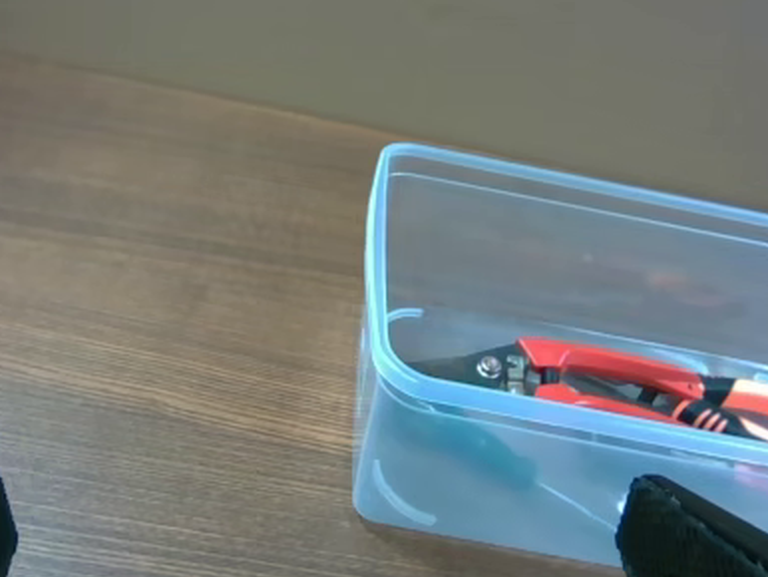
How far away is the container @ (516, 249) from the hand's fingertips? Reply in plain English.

The separation between the fingertips and the container measures 310 millimeters.

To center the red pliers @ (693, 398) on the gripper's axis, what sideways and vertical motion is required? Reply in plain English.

Aligning the claw with the red pliers @ (693, 398) in the end effector's frame takes 202 millimeters right and 141 millimeters down.

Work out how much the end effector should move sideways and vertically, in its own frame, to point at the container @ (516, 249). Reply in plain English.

Aligning the claw with the container @ (516, 249) in the gripper's own frame takes 113 millimeters right and 80 millimeters down.

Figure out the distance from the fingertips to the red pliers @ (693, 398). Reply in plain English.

From the fingertips, the distance to the red pliers comes to 328 millimeters.

